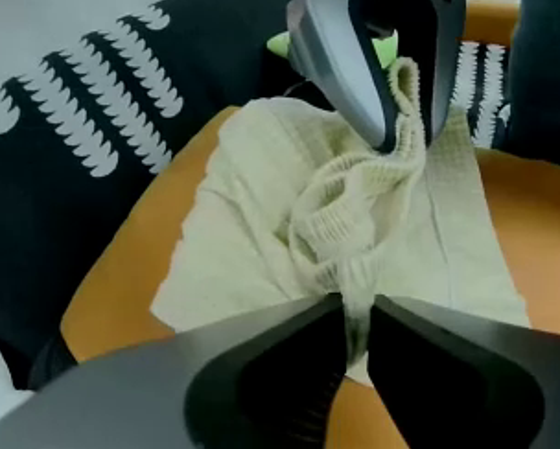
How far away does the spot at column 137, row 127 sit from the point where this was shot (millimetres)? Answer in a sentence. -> It's roughly 390 mm from the lens.
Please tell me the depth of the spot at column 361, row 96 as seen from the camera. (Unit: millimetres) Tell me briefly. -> Maybe 115 mm.
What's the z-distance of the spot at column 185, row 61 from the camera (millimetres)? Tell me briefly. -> 413 mm.
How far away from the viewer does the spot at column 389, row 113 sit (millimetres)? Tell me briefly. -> Around 119 mm.
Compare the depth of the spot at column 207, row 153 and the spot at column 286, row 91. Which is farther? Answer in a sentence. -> My answer is the spot at column 286, row 91.
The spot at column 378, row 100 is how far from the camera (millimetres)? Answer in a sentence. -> The spot at column 378, row 100 sits about 116 mm away.
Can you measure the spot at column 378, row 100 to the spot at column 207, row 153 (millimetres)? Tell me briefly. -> roughly 270 mm
